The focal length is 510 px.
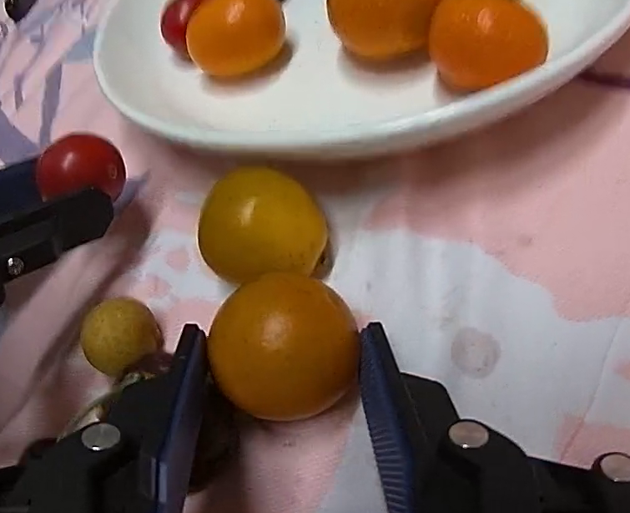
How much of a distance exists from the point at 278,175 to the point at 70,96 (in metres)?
0.177

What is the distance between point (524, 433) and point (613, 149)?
91 mm

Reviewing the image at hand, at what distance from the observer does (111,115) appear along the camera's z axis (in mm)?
231

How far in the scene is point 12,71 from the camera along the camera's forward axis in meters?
0.321

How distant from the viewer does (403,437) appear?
0.083 meters

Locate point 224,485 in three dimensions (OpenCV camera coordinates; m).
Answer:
(-0.024, 0.063, 0.130)

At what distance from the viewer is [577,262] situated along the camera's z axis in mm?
128

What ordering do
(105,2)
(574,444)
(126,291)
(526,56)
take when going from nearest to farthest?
(574,444) < (526,56) < (126,291) < (105,2)

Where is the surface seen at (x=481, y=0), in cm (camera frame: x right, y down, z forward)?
(5.1, -7.5, 13.4)

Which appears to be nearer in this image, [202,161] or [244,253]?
[244,253]

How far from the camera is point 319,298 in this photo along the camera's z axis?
0.117 meters

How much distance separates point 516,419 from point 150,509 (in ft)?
0.286

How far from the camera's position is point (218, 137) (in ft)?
0.464

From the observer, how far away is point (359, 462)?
12.3 centimetres

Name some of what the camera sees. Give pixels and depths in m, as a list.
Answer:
- white plate [612, 31]: 0.116 m
- small yellow fruit [119, 336]: 0.145 m
- yellow-orange fruit [260, 222]: 0.137 m
- orange [282, 344]: 0.110 m

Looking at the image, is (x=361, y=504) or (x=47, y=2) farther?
(x=47, y=2)

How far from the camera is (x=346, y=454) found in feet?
0.411

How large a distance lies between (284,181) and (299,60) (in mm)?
77
